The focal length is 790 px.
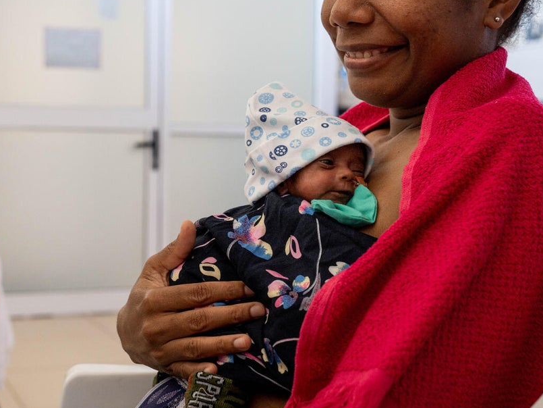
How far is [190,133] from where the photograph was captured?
4790 mm

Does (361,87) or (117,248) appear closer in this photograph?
(361,87)

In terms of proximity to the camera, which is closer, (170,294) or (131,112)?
(170,294)

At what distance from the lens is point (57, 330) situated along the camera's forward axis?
13.6ft

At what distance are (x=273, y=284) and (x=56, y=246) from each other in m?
3.91

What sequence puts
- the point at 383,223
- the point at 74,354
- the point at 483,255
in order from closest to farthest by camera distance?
the point at 483,255, the point at 383,223, the point at 74,354

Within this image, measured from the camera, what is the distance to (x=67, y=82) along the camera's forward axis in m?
4.57

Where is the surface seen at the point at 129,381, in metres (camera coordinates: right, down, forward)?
(-0.20, 0.25, 1.10)

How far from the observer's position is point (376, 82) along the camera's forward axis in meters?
0.93

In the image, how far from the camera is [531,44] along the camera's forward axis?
4880 mm

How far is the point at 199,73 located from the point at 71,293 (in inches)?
60.3

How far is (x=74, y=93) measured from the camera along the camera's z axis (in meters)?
4.60

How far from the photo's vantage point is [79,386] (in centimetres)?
107

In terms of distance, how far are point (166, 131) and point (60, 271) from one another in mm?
1037

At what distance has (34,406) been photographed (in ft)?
9.31

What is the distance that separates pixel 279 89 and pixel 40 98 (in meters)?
3.68

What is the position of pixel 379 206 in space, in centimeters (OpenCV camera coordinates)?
(13, 0, 92)

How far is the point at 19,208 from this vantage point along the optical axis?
14.7 ft

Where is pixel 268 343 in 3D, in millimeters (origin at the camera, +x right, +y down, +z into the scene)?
(-4, 154, 874)

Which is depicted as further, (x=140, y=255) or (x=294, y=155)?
(x=140, y=255)

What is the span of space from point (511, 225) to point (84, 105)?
4.16 metres

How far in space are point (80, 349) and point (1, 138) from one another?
1437 millimetres

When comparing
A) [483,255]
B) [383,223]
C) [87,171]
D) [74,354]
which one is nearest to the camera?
[483,255]
